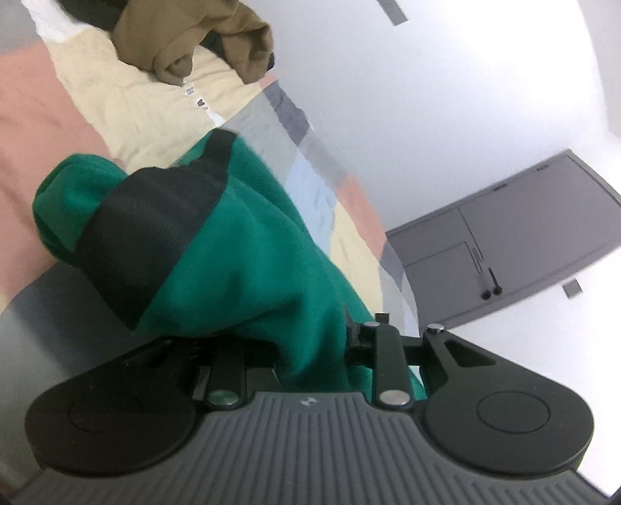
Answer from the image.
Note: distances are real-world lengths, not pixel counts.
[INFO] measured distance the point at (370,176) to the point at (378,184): 0.1 m
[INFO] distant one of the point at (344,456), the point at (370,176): the point at (370,176)
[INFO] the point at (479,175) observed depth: 1.8 m
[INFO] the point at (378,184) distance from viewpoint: 2.0 m
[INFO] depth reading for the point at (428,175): 1.9 m
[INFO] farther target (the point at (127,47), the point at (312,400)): the point at (127,47)
